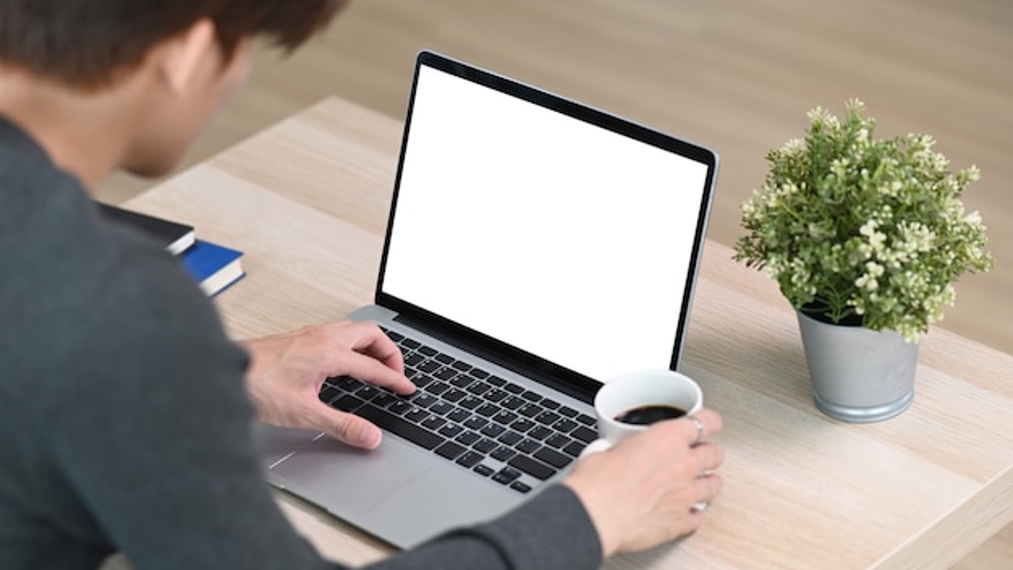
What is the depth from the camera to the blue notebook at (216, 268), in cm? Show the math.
Opposite edges: (196, 239), (233, 284)
True size across the view ≈ 5.3 cm
Apparent size = √((233 − 196)² + (284 − 239)²) = 58 px
Focal length ≈ 2630 px
Depth = focal length × true size / apparent size = 2630 × 5.3 / 58 = 240.3 cm
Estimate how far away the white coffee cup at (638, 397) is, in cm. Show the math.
Opposite edges: (580, 455), (702, 405)
True size across the view ≈ 10.6 cm
Apparent size = √((702 − 580)² + (455 − 405)²) = 132 px
Depth = focal length × true size / apparent size = 2630 × 10.6 / 132 = 211.2 cm
